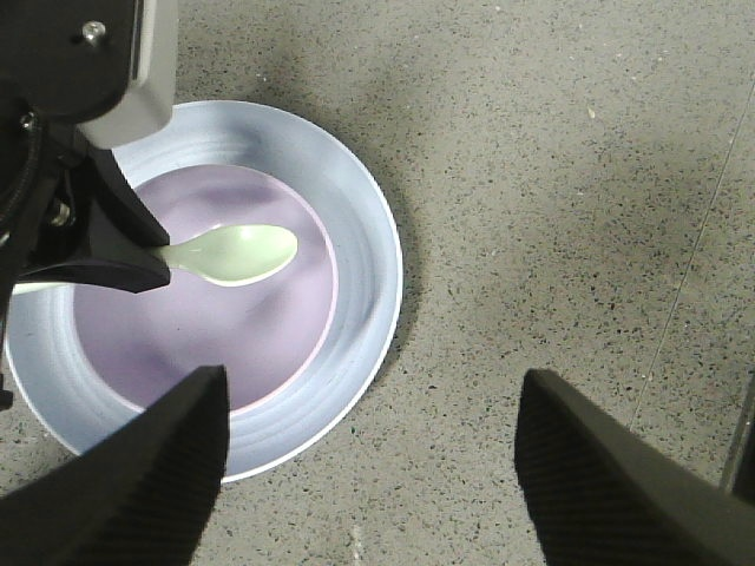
To center on the spoon seen at [231, 256], the arm must translate left.
The along-axis distance from the fingertips to the spoon seen at [231, 256] works out to 0.158 meters.
